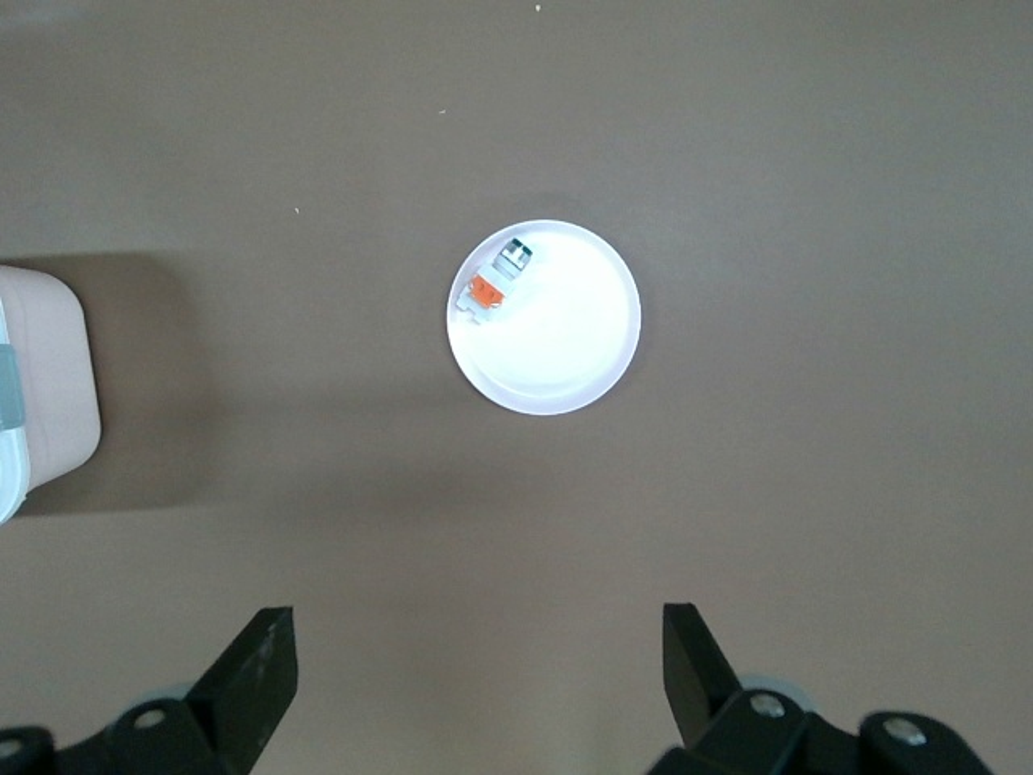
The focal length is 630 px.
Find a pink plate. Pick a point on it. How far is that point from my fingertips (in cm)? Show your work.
Where the fingertips would meet: pixel (478, 617), depth ≈ 16.4 cm
Pink plate: pixel (565, 347), depth ≈ 60.9 cm
Forward = object depth − fingertip depth = 60.9 − 16.4 = 44.5 cm
Right of the fingertips ≈ 5.5 cm
Down from the fingertips ≈ -10.1 cm
Total distance = √(forward² + right² + down²) = √(44.5² + 5.5² + (-10.1)²) = 46.0 cm
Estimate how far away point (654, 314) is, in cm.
60.8
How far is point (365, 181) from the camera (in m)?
0.593
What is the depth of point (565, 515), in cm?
63.6
